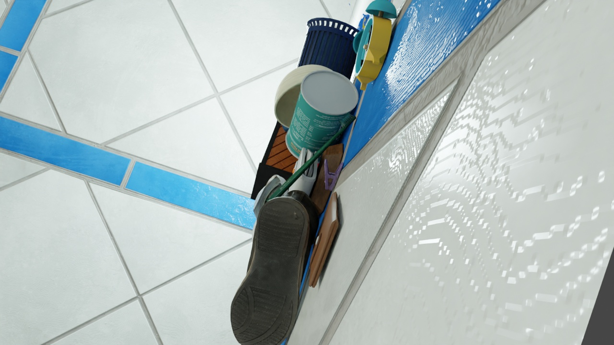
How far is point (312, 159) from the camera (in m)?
0.67
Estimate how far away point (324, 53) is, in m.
0.93
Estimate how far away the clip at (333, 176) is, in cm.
66.0
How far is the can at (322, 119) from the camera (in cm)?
79.4
